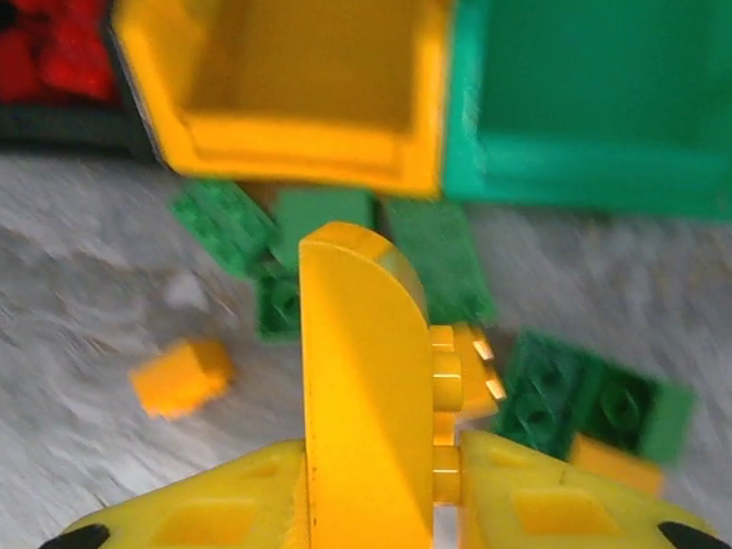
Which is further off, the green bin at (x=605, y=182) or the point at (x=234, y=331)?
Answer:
point at (x=234, y=331)
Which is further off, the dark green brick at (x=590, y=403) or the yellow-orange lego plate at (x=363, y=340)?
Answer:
dark green brick
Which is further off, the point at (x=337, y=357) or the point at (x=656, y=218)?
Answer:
point at (x=656, y=218)
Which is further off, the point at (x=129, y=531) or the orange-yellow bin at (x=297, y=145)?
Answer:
orange-yellow bin at (x=297, y=145)
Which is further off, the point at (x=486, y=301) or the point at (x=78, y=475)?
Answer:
point at (x=78, y=475)
